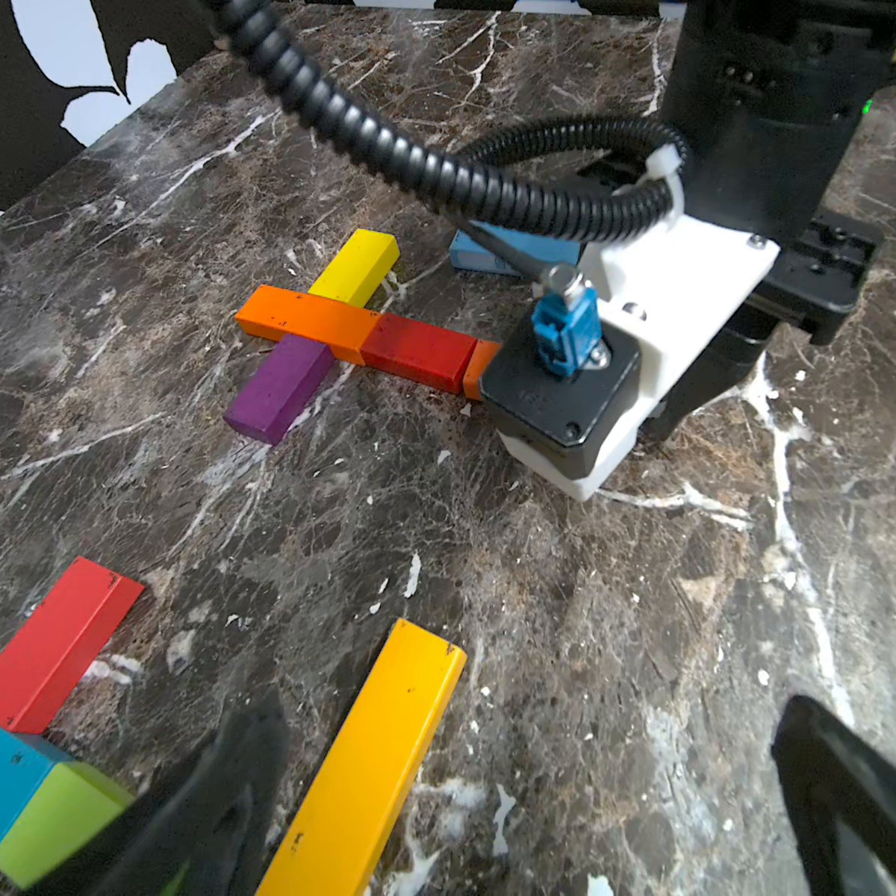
the purple block at pixel (281, 390) horizontal side vs hand: left
the yellow block at pixel (340, 829) vs the red block at pixel (42, 664) gripper proximity: yellow block
gripper-frame offset to the short orange block at pixel (281, 312) (inches; positive means right and up and forward): -5.6, +0.5, +9.4
